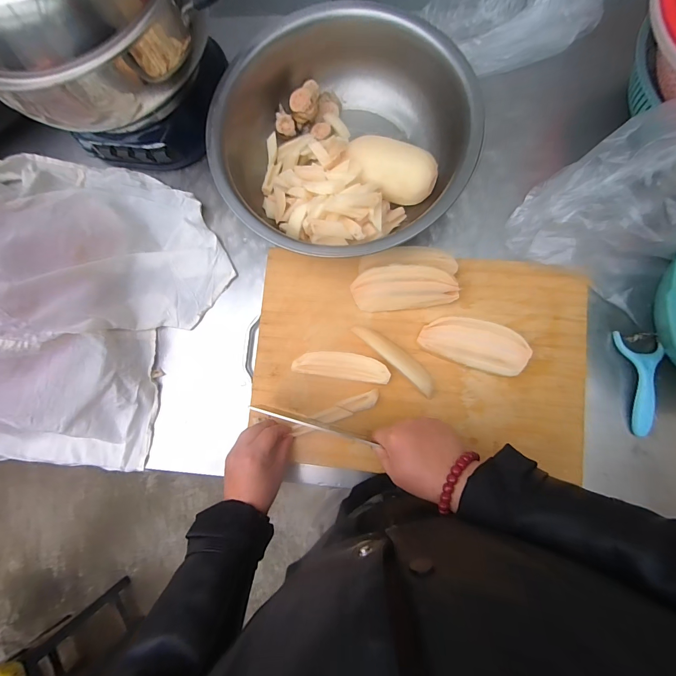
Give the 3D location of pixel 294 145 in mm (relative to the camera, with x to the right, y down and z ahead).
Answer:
(-71, -316, 570)

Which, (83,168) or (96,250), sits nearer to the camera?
(96,250)

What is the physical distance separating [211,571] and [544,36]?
2.851 ft

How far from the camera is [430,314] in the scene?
0.515 m

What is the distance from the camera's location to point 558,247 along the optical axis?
0.468 m

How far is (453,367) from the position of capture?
0.488m

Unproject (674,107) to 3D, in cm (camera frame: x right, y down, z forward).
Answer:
(38.0, -26.0, 39.3)

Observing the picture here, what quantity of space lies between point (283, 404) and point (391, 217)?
32.7 centimetres

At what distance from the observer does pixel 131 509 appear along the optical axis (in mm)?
1324

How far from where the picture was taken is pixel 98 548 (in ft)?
4.338

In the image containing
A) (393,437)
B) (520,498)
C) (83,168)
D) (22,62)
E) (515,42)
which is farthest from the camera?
(83,168)

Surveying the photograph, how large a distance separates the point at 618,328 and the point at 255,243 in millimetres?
567

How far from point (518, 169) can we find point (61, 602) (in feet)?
6.453

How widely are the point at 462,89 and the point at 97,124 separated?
523 mm

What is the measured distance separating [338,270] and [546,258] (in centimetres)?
28.9

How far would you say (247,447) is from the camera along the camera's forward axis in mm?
442

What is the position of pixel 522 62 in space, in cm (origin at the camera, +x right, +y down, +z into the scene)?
(29.3, -43.8, 55.2)

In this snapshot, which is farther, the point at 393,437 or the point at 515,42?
the point at 515,42

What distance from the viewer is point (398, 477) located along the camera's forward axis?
382 mm

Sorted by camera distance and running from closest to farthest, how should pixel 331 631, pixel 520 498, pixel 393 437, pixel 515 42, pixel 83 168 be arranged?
pixel 331 631 → pixel 520 498 → pixel 393 437 → pixel 515 42 → pixel 83 168

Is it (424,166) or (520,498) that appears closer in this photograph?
(520,498)

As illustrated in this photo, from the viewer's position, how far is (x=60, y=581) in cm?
131.3

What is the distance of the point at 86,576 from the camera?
129.4cm
